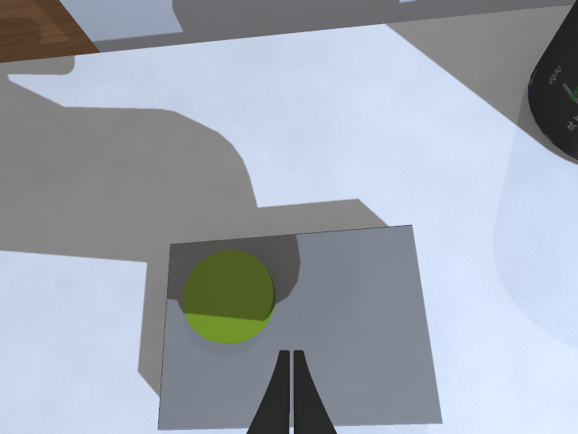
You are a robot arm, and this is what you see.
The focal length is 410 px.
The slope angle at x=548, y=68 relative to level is 90 deg.
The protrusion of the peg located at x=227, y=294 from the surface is 0.006 m.
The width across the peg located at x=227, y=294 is 0.034 m.
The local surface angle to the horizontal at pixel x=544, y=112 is 90 deg.
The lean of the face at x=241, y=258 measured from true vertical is 90 deg.
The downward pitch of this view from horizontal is 68 deg.
